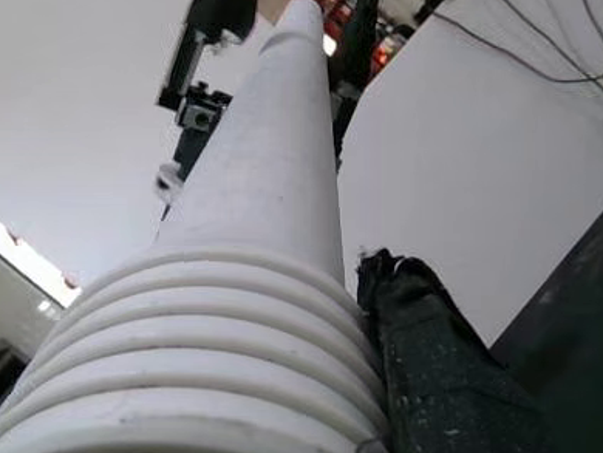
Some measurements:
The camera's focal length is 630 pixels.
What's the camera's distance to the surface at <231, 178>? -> I'd say 117 millimetres.
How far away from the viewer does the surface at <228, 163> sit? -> I'd say 125 millimetres.
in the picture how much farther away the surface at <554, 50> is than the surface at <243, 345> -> It's 955 millimetres deeper.
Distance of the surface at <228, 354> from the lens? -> Looks like 64 millimetres.
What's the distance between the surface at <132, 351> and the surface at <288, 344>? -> 16 millimetres
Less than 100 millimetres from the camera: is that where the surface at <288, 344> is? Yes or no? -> yes
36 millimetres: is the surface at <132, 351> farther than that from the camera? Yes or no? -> yes
